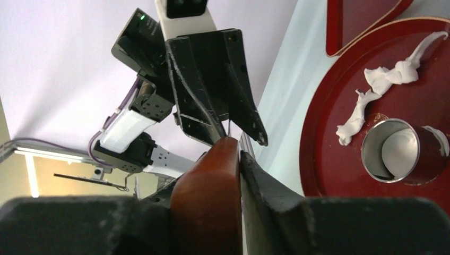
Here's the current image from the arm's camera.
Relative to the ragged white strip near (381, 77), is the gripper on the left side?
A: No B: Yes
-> B: Yes
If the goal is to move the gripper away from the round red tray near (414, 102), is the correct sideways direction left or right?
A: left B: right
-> A: left
